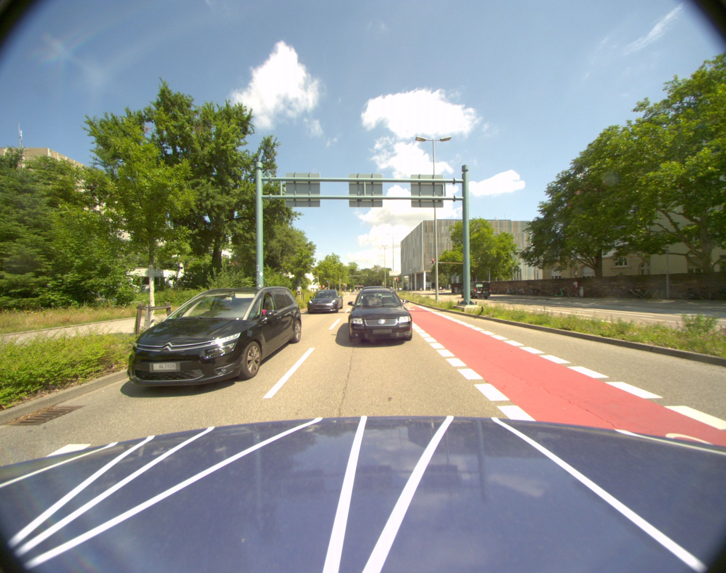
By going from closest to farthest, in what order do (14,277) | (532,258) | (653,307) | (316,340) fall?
(316,340) → (14,277) → (653,307) → (532,258)

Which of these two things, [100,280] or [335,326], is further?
[100,280]

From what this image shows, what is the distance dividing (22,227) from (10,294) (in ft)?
10.9

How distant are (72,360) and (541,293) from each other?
41749 millimetres

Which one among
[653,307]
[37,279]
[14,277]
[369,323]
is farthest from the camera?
[653,307]

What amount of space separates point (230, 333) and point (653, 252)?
115 ft

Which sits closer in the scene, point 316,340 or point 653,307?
point 316,340

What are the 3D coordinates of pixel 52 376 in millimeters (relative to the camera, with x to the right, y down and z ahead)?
(-4686, 1308, 3832)

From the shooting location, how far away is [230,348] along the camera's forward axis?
4.06m

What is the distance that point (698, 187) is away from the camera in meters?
15.6

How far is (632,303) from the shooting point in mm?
20125

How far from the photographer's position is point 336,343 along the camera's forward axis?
25.0 ft

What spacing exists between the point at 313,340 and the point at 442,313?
835cm

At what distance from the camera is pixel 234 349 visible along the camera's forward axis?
3.99 m

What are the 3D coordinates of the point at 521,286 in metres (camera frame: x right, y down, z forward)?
(23.70, -0.46, 38.58)

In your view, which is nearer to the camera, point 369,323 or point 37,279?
point 369,323

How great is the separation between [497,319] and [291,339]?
7860 millimetres

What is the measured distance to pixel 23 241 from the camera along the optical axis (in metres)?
12.1

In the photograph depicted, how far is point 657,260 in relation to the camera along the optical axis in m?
29.0

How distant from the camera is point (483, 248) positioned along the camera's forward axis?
48.8m

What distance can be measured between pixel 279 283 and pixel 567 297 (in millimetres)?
33919

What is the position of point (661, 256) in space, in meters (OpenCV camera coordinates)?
(33.50, -3.65, 28.75)

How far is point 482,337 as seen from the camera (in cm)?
769
